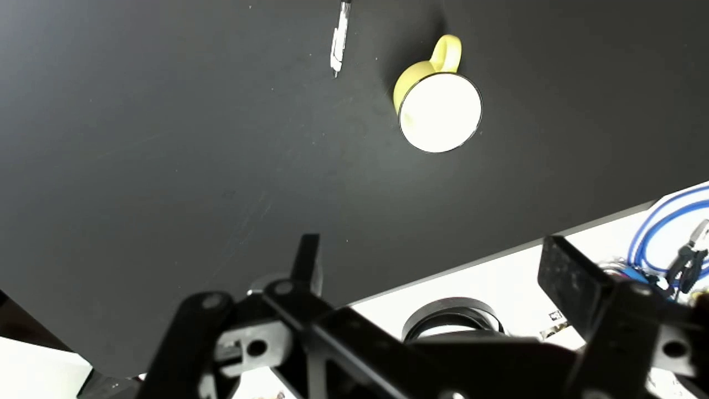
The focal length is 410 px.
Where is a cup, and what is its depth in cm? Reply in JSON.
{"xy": [436, 96], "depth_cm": 44.4}
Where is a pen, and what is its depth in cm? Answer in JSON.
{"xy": [340, 31], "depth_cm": 48.9}
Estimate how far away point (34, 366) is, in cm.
114.6
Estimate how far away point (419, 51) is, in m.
0.507
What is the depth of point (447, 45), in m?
0.443
